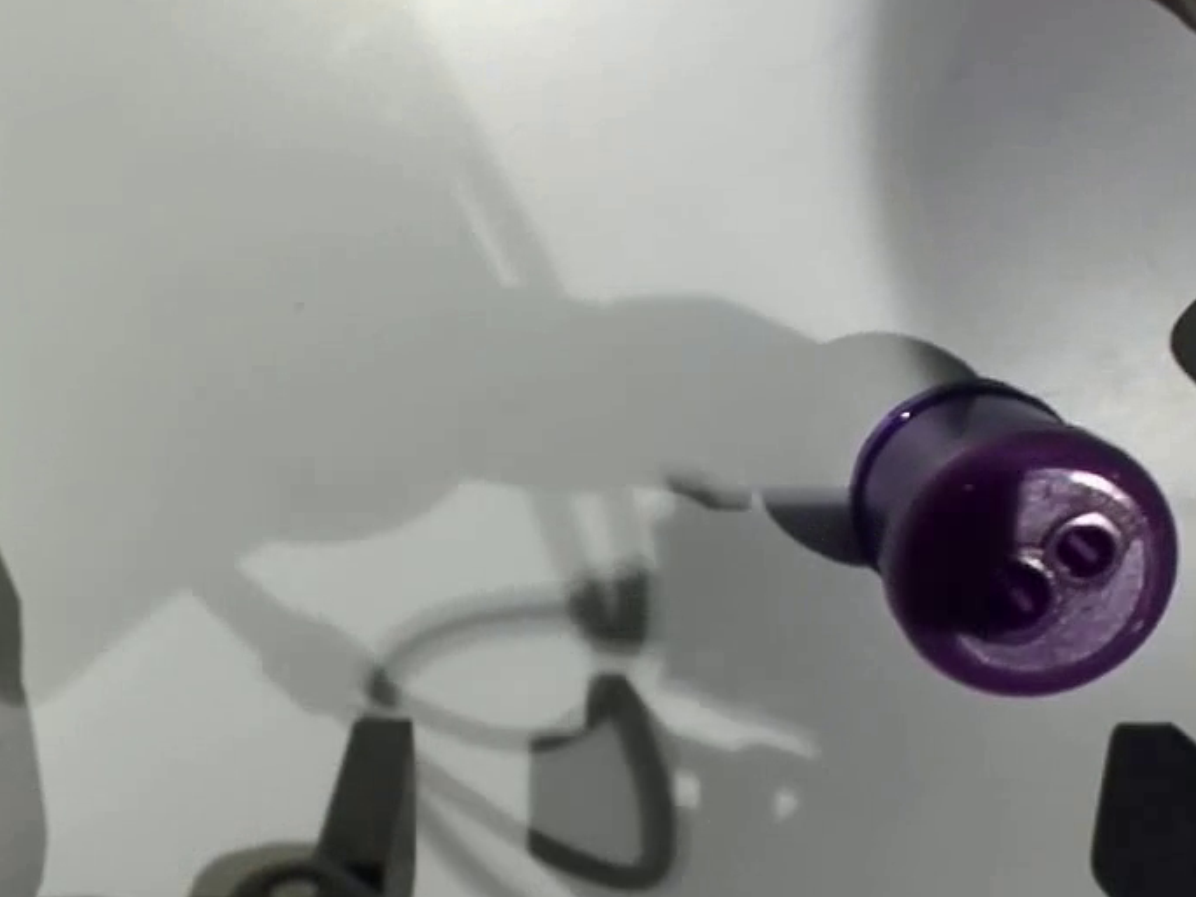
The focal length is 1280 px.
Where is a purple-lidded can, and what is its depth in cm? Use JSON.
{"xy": [1015, 523], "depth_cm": 20.2}
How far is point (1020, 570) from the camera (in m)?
0.20
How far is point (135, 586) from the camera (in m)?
0.29
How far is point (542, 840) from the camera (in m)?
0.29
